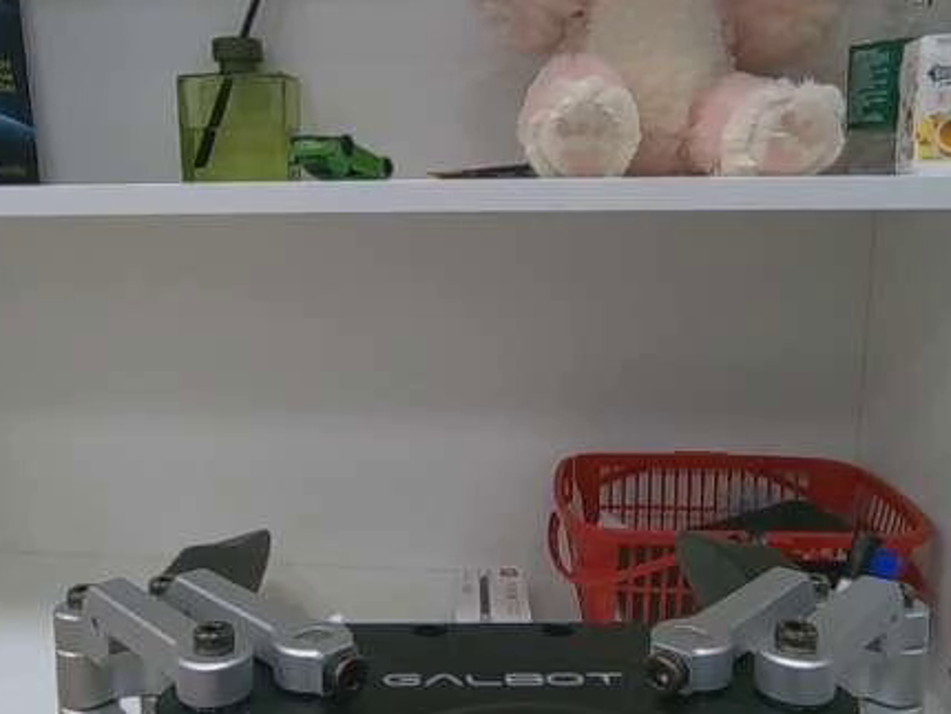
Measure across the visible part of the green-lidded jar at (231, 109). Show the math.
True size ≈ 9.7 cm
Opposite edges: (180, 109), (299, 109)
Size in pixels = 299 - 180 = 119 px
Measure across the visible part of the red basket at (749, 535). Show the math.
True size ≈ 28.7 cm
Opposite edges: (549, 540), (931, 531)
Size in pixels = √((931 - 549)² + (540 - 531)²) = 382 px
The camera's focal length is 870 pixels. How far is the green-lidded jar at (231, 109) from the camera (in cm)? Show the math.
Distance = focal length · true size / size in pixels = 870 · 9.7 / 119 = 70.9 cm
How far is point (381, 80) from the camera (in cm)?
72.1
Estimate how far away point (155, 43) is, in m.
0.732
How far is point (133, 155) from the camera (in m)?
0.751
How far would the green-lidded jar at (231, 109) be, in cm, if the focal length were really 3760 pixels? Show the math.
Distance = focal length · true size / size in pixels = 3760 · 9.7 / 119 = 306.5 cm
